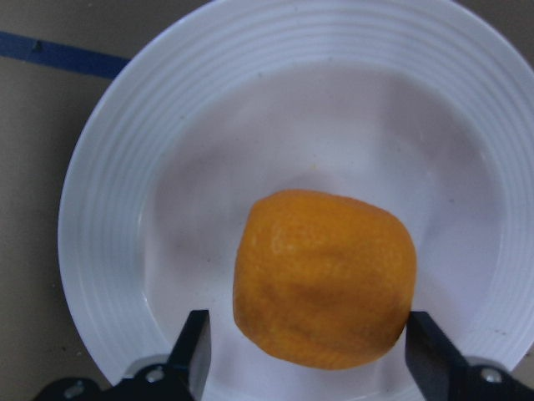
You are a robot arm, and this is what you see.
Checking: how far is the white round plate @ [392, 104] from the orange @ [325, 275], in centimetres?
8.2 cm

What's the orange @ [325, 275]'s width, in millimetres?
67 mm

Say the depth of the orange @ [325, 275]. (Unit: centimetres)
13.4 cm

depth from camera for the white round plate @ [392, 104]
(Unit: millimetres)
166 mm

